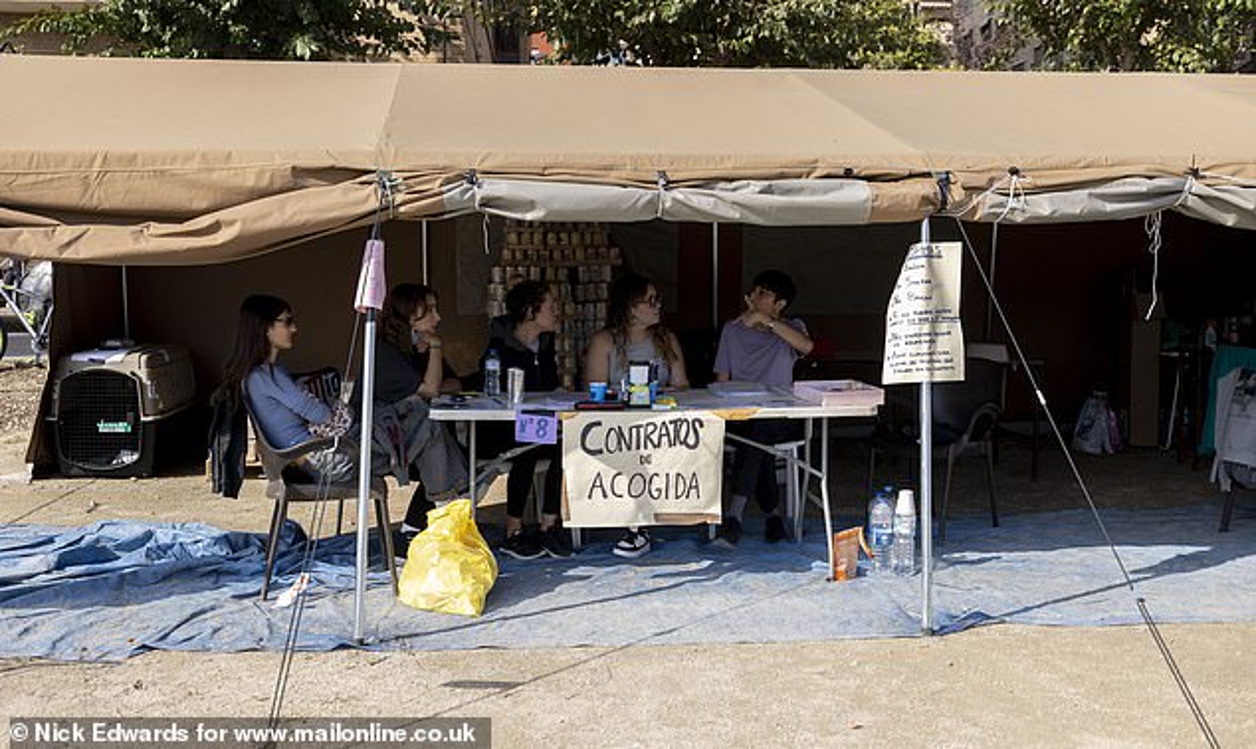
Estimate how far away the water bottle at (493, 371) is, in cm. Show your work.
Edge pixels: (492, 348), (492, 395)
Physical size ~ 22.1 cm
Apparent size = 395 - 348 = 47 px
Focal length ~ 1230 px
Distance from the camera = focal length * physical size / apparent size = 1230 * 22.1 / 47 = 578.4 cm
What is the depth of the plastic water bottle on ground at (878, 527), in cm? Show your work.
Edge pixels: (885, 486), (883, 569)
Physical size ~ 37.6 cm
Apparent size = sqrt((885 - 883)**2 + (569 - 486)**2) = 83 px
Distance from the camera = focal length * physical size / apparent size = 1230 * 37.6 / 83 = 557.2 cm
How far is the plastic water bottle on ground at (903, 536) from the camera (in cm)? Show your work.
Edge pixels: (905, 488), (903, 573)
Physical size ~ 37.6 cm
Apparent size = sqrt((905 - 903)**2 + (573 - 488)**2) = 85 px
Distance from the camera = focal length * physical size / apparent size = 1230 * 37.6 / 85 = 544.1 cm
